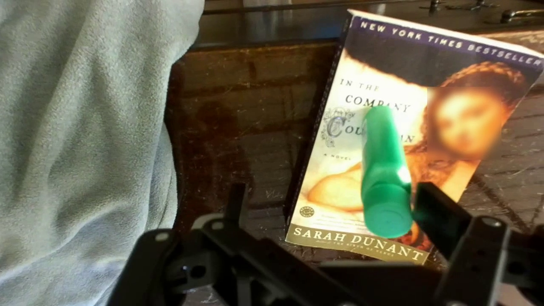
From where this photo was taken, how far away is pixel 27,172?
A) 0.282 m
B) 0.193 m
B) 0.193 m
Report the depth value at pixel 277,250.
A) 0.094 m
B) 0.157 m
A) 0.094 m
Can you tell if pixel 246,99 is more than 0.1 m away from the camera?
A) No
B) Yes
B) Yes
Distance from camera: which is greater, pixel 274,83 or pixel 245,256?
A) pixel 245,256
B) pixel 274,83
B) pixel 274,83
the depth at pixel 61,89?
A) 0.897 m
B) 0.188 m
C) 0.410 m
B) 0.188 m
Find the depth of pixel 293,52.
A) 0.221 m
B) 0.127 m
A) 0.221 m
